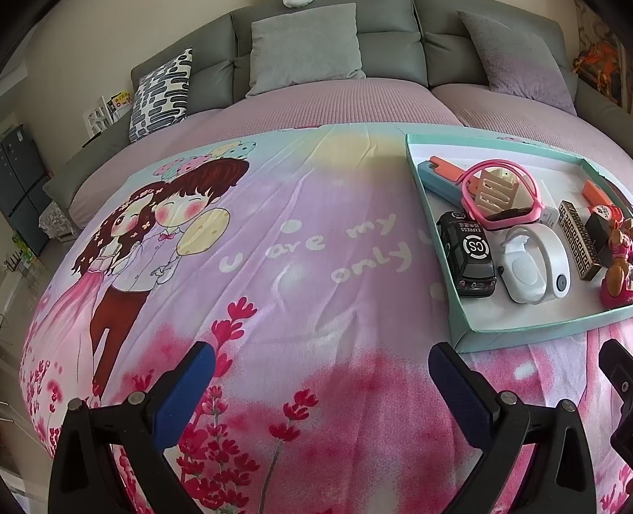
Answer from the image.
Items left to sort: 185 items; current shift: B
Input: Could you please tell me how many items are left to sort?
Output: 185 items
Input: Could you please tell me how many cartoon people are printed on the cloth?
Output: There are two cartoon people printed on the cloth.
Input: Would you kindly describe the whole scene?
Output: A table in a living room is covered with a pink and purple cloth showing a cartoon couple and red flowers. A shallow teal-edged tray of small items, including a black toy car and pink and white bands, sits on the right. Behind the table is a grey-green sofa with pink seat covers and cushions, and black gripper parts show along the bottom of the view.
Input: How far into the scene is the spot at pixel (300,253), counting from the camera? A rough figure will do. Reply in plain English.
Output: The camera sees the spot at pixel (300,253) at a depth of 0.20 metres.
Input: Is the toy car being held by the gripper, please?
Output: No, the gripper isn't holding the toy car.
